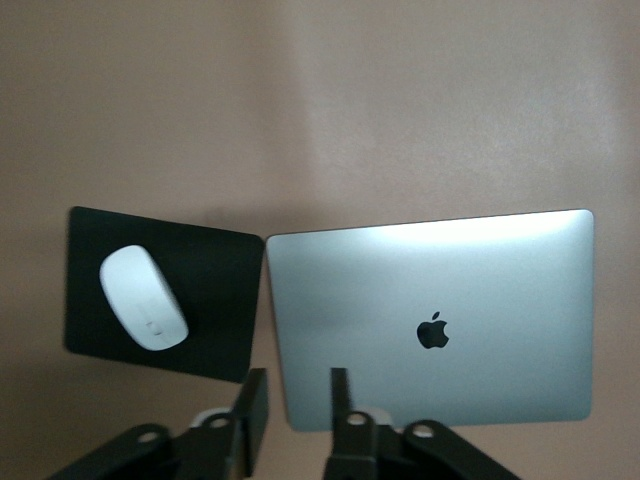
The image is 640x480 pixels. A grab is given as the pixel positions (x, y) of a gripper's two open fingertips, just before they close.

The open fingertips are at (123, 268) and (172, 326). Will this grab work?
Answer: No

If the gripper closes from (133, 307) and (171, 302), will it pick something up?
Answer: No

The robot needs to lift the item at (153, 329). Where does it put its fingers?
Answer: [[110, 308], [182, 276]]

